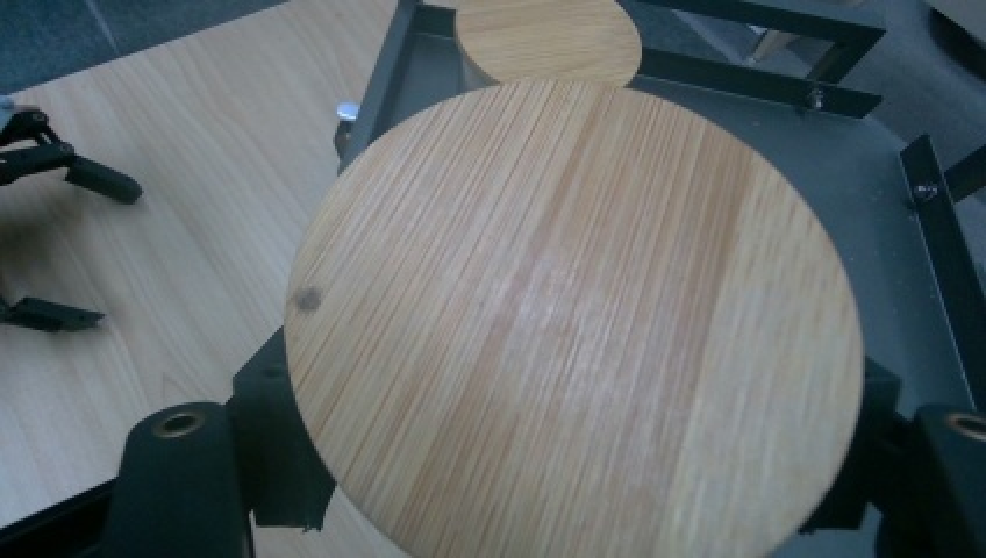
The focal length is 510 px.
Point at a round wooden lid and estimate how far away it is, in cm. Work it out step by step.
Location: (573, 324)
Opposite edges: (287, 318), (856, 318)
Apparent span = 856 − 287 = 569 px
Physical span ≈ 7.8 cm
Distance from the camera = focal length × physical span / apparent span = 510 × 7.8 / 569 = 7.0 cm
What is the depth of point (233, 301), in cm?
33.3
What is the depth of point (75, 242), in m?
0.344
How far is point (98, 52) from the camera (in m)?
1.341
